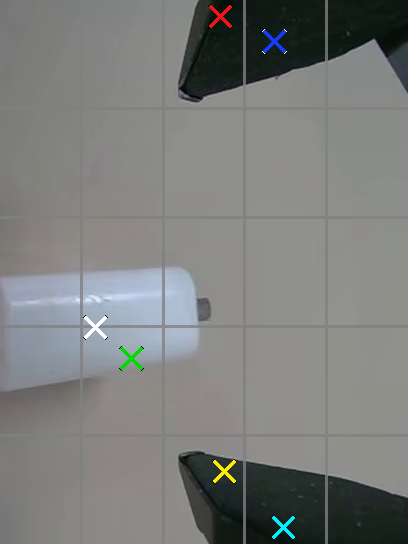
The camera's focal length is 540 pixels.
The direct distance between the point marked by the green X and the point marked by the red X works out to 3 inches.
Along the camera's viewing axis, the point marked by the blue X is 3 inches out.
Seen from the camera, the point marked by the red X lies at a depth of 3 inches.
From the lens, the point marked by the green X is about 5 inches away.
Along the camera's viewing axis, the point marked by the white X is 5 inches out.
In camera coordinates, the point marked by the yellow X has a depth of 4 inches.
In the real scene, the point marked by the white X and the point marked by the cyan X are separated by 3 inches, point to point.
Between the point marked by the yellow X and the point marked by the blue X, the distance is 3 inches.
